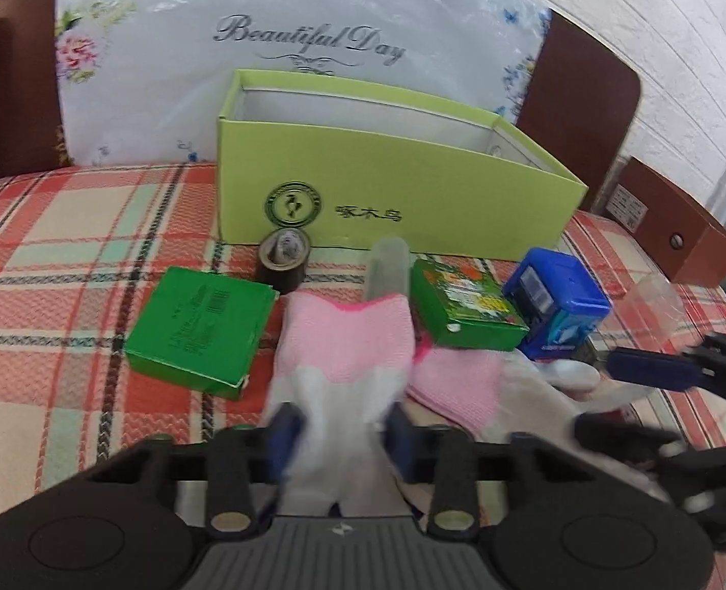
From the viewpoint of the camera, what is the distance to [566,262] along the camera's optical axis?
231 mm

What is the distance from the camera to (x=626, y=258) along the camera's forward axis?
41.3 cm

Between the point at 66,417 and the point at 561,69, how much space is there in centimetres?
54.3

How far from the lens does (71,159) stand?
0.287 meters

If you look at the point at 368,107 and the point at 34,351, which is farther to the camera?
the point at 368,107

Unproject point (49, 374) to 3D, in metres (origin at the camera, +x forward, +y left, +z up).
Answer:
(0.142, 0.161, -0.038)

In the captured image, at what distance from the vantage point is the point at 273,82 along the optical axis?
0.303 m

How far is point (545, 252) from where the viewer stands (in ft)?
0.752

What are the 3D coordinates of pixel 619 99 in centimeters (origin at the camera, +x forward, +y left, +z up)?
(38.1, -35.7, 27.5)

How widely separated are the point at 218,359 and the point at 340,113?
0.275 metres

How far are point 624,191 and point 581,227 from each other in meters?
0.176

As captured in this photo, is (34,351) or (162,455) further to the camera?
(34,351)

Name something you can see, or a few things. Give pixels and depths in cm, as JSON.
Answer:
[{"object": "plaid table", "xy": [39, 259], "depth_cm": 19.0}, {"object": "pink cuff", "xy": [343, 342], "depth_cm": 16.9}, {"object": "green box", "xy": [398, 198], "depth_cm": 24.4}]

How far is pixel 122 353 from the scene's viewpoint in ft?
0.545

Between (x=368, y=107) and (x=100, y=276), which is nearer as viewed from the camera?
(x=100, y=276)

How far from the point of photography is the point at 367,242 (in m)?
0.267

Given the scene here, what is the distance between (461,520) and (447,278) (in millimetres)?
183

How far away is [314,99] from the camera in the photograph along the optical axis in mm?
323
